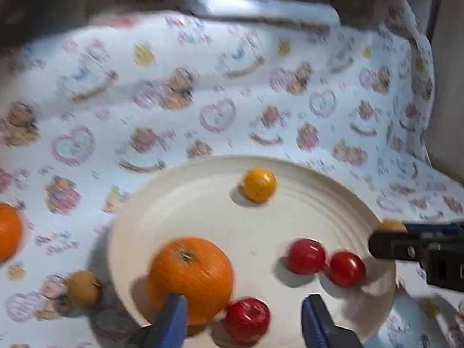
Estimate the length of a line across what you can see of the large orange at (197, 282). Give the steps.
Real size ≈ 4.7 cm
Endpoints: (152, 259), (230, 299)
Size in the image = sqrt((230 - 152)^2 + (299 - 259)^2) = 88 px
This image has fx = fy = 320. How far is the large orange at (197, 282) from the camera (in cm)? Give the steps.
Depth = focal length * real size / size in the image = 320 * 4.7 / 88 = 17.1 cm
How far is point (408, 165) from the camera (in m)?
0.41
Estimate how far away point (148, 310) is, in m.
0.17
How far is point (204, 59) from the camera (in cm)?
23.5
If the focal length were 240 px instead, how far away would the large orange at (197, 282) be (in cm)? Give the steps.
Depth = focal length * real size / size in the image = 240 * 4.7 / 88 = 12.8 cm
